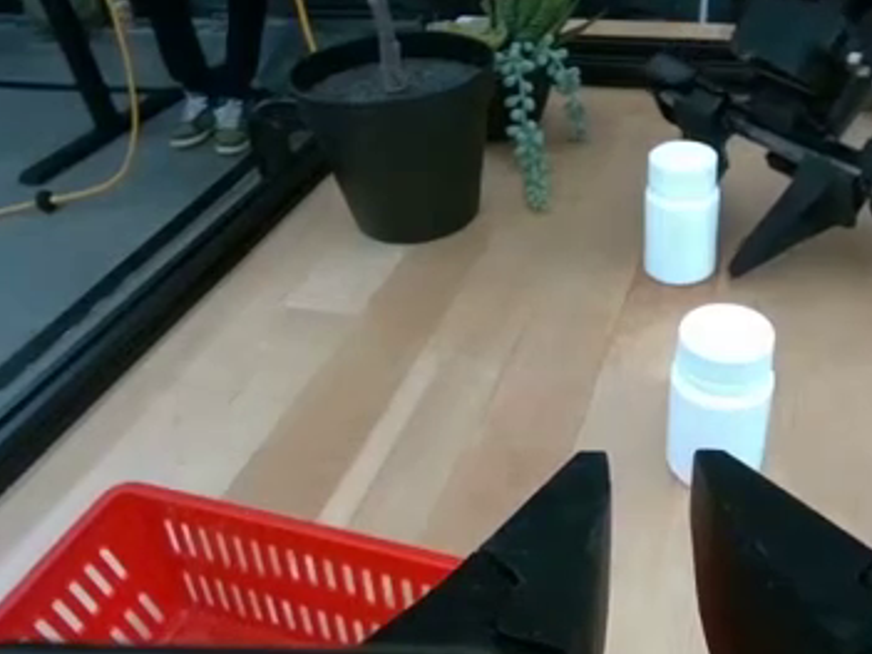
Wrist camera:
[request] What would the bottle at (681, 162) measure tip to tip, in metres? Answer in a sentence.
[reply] I'd guess 0.075 m.
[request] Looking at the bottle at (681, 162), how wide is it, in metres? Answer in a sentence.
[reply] It's about 0.036 m across.
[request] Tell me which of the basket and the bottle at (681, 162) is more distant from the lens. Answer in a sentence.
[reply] The bottle is further.
